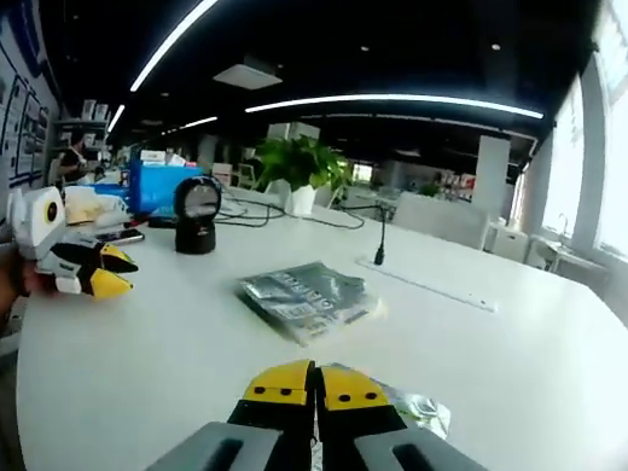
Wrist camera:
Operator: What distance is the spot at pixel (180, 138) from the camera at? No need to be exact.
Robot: Around 19 feet.
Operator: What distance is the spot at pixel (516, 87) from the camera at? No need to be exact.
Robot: Around 7 feet.
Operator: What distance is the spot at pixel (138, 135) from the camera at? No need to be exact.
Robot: Around 17 feet.
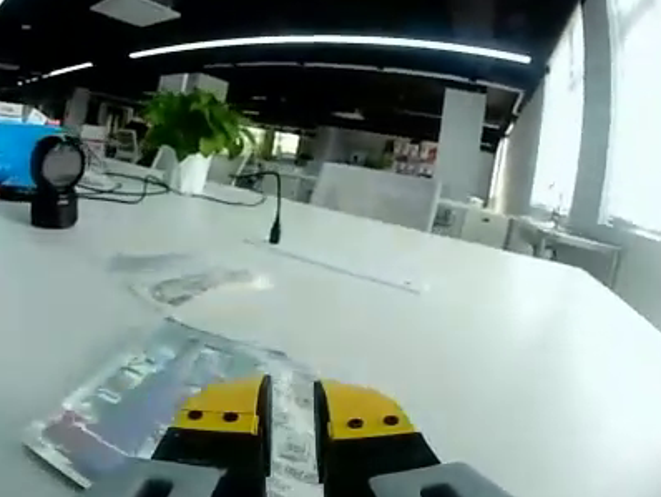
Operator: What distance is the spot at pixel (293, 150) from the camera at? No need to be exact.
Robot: Around 18 feet.
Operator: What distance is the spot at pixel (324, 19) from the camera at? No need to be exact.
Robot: Around 11 feet.
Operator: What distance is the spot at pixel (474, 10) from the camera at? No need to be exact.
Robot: Around 9 feet.
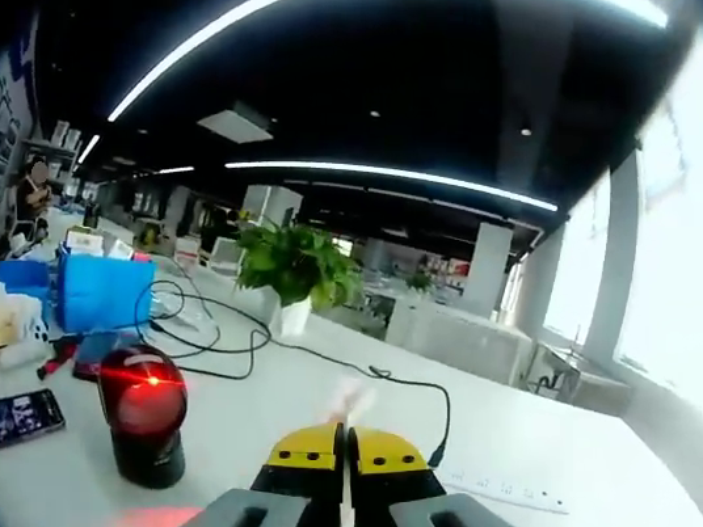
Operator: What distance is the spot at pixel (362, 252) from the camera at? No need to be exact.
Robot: Around 18 feet.
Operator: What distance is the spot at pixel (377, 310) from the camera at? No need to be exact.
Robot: Around 14 feet.
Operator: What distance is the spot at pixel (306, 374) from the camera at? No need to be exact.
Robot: Around 2 feet.
